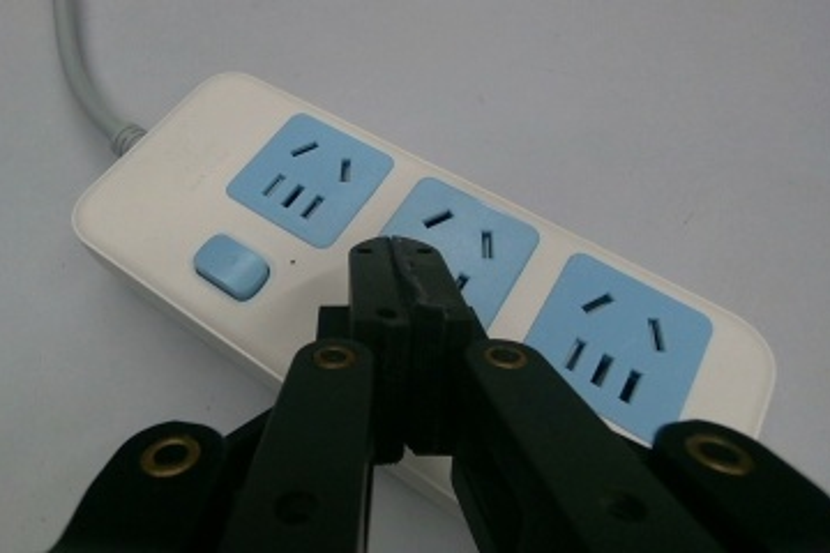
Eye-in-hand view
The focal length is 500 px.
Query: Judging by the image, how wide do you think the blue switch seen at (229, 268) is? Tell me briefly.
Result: The physical width of the blue switch seen at (229, 268) comes out to 0.4 in.
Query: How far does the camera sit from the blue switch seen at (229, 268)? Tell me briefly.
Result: The camera is separated from the blue switch seen at (229, 268) by 4.7 in.
